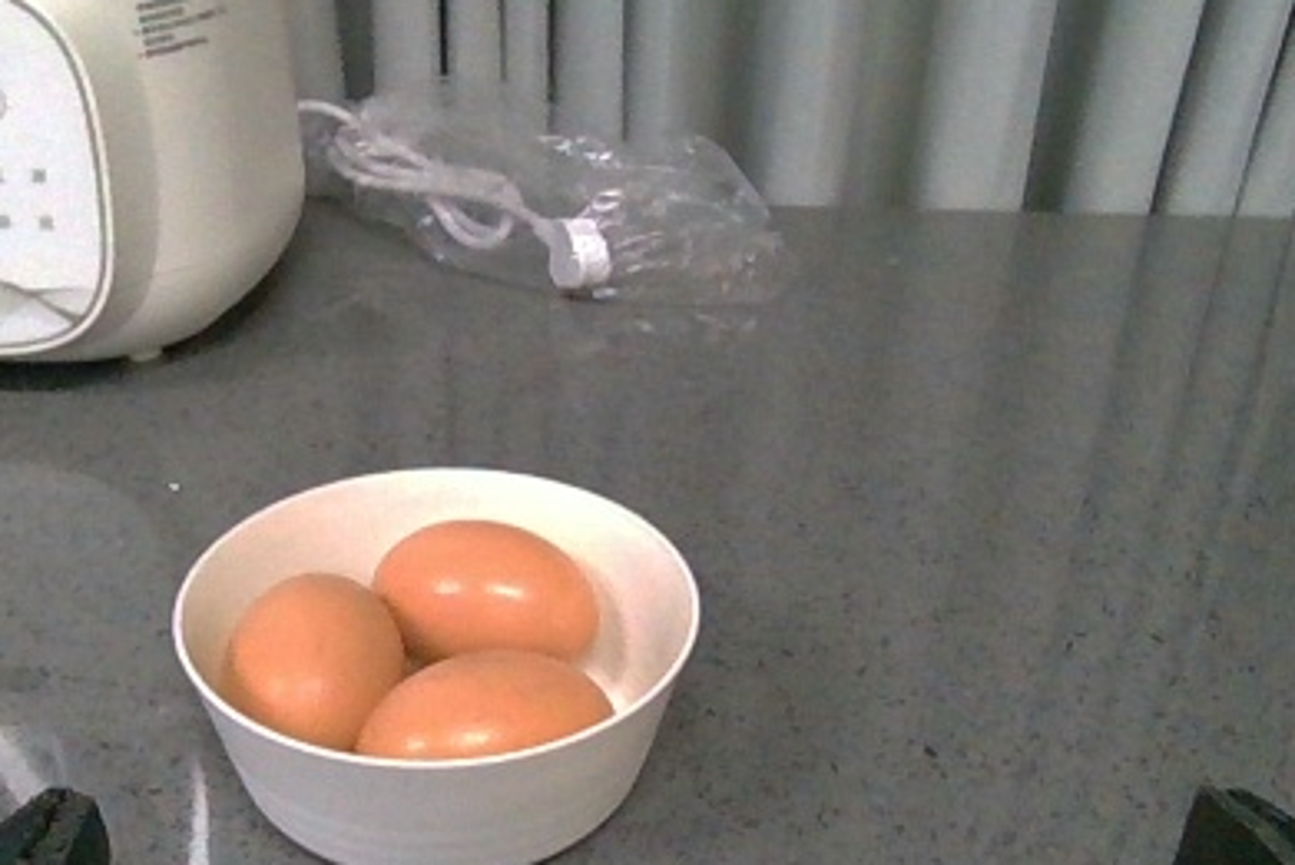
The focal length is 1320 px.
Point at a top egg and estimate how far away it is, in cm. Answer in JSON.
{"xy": [465, 581], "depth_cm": 32.4}
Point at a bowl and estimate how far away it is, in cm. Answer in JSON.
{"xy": [369, 813], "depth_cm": 26.7}
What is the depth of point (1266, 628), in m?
0.376
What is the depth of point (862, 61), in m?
0.705
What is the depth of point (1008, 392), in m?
0.518
